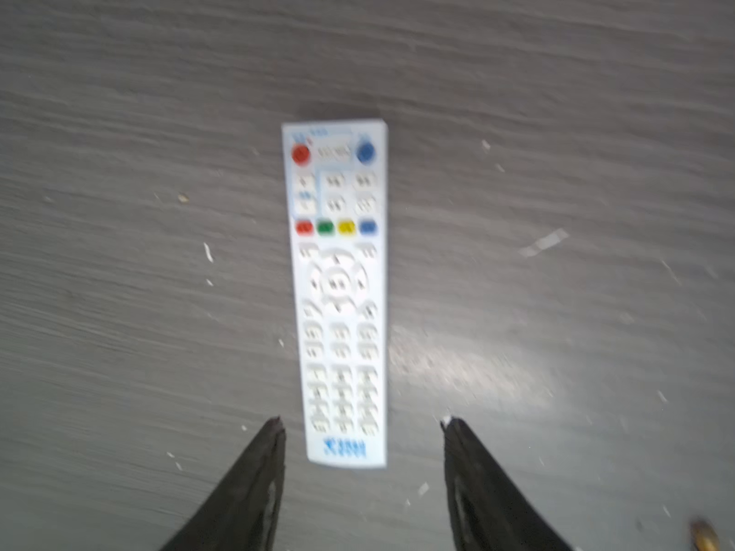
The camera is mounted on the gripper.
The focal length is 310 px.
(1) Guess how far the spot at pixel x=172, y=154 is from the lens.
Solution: 6.4 in
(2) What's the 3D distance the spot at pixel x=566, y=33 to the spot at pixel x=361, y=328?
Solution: 6.2 in
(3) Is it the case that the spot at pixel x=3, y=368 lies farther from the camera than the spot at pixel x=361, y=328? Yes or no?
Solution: yes
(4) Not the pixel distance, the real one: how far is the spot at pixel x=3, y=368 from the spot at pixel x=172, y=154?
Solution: 8.2 in
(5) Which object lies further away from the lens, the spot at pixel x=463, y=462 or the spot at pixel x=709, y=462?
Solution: the spot at pixel x=709, y=462
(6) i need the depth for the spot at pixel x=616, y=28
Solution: 5.1 in
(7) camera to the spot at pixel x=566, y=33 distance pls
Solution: 5.2 in
